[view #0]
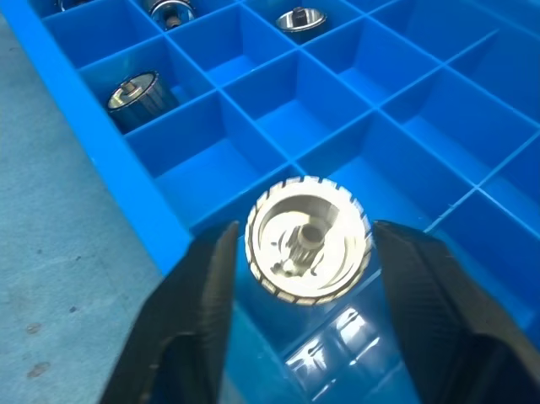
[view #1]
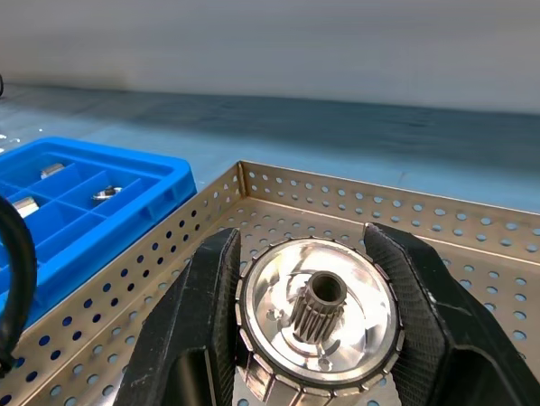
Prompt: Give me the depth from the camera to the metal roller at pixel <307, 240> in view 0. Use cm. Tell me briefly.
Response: It's roughly 10.7 cm from the lens.

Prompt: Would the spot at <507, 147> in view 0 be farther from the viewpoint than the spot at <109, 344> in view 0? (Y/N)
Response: Y.

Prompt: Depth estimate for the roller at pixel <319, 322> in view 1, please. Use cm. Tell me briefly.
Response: 7.2 cm, roughly.

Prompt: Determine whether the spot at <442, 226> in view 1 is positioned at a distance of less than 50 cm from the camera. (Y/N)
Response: Y.

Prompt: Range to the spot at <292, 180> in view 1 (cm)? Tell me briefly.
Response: 31.5 cm.

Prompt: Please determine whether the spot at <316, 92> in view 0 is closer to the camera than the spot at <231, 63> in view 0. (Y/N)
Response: Y.

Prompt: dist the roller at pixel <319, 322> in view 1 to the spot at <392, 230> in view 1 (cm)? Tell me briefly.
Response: approx 3.4 cm

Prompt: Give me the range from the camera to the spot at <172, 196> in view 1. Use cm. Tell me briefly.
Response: 27.6 cm from the camera.

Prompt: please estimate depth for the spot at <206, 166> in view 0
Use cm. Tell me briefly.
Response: 18.3 cm from the camera.

